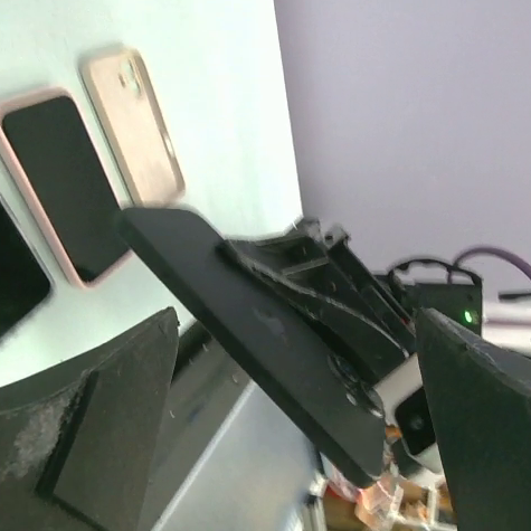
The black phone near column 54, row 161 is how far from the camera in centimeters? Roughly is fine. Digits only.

33

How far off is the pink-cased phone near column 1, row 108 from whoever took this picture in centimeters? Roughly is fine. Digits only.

29

